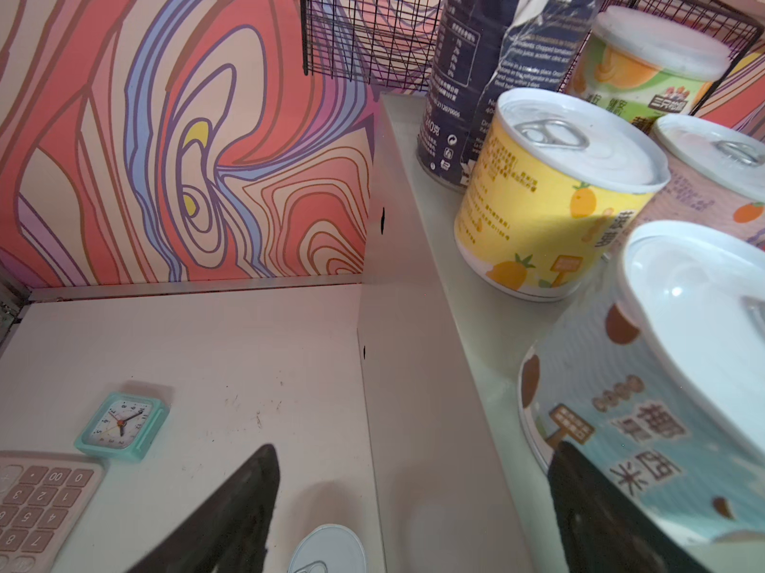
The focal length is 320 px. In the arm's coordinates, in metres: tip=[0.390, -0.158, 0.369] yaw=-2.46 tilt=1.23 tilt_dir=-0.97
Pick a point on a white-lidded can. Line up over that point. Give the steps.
White-lidded can: at (699, 371)
Where the gripper would land: (343, 570)
Error right in the image ≈ 0.053 m
Error up in the image ≈ 0.006 m
Image right, in the arm's axes = (cos(yaw), sin(yaw)) = (cos(-2.46), sin(-2.46)) = (-0.777, -0.630)
Image up, in the arm's axes = (-sin(yaw), cos(yaw)) = (0.630, -0.777)
Move = error right × image right + error up × image up = 0.053 × (-0.777, -0.630) + 0.006 × (0.630, -0.777) = (-0.037, -0.038) m
New position = tip + move = (0.390, -0.158) + (-0.037, -0.038) = (0.353, -0.196) m
Distance to move = √((-0.037)² + (-0.038)²) = 0.053 m
Lined up before the move (within 0.02 m)? 0.053 ≥ 0.02, so no
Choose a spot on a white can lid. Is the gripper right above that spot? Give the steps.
White can lid: at (568, 132)
Where the gripper would land: (343, 570)
Error right in the image ≈ 0.058 m
Error up in the image ≈ 0.108 m
Image right, in the arm's axes = (cos(yaw), sin(yaw)) = (cos(-2.46), sin(-2.46)) = (-0.777, -0.630)
Image up, in the arm's axes = (-sin(yaw), cos(yaw)) = (0.630, -0.777)
Move = error right × image right + error up × image up = 0.058 × (-0.777, -0.630) + 0.108 × (0.630, -0.777) = (0.023, -0.120) m
New position = tip + move = (0.390, -0.158) + (0.023, -0.120) = (0.413, -0.278) m
Distance to move = √(0.023² + (-0.120)²) = 0.122 m
Lined up (within 0.02 m)? 0.122 ≥ 0.02, so no
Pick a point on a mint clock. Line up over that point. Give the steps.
Mint clock: at (122, 428)
Where the gripper would land: (343, 570)
Error right in the image ≈ -0.267 m
Error up in the image ≈ 0.116 m
Image right, in the arm's axes = (cos(yaw), sin(yaw)) = (cos(-2.46), sin(-2.46)) = (-0.777, -0.630)
Image up, in the arm's axes = (-sin(yaw), cos(yaw)) = (0.630, -0.777)
Move = error right × image right + error up × image up = -0.267 × (-0.777, -0.630) + 0.116 × (0.630, -0.777) = (0.281, 0.078) m
New position = tip + move = (0.390, -0.158) + (0.281, 0.078) = (0.671, -0.080) m
Distance to move = √(0.281² + 0.078²) = 0.292 m
Lined up before the move (within 0.02 m)? 0.292 ≥ 0.02, so no
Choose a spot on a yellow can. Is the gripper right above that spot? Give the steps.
Yellow can: at (571, 170)
Where the gripper would land: (343, 570)
Error right in the image ≈ 0.047 m
Error up in the image ≈ 0.075 m
Image right, in the arm's axes = (cos(yaw), sin(yaw)) = (cos(-2.46), sin(-2.46)) = (-0.777, -0.630)
Image up, in the arm's axes = (-sin(yaw), cos(yaw)) = (0.630, -0.777)
Move = error right × image right + error up × image up = 0.047 × (-0.777, -0.630) + 0.075 × (0.630, -0.777) = (0.011, -0.088) m
New position = tip + move = (0.390, -0.158) + (0.011, -0.088) = (0.401, -0.246) m
Distance to move = √(0.011² + (-0.088)²) = 0.089 m
Lined up (within 0.02 m)? 0.089 ≥ 0.02, so no
